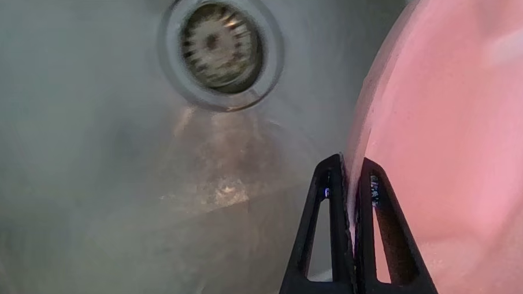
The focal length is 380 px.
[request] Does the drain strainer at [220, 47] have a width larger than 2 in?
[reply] yep
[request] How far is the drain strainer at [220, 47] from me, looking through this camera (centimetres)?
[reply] 36.4 cm
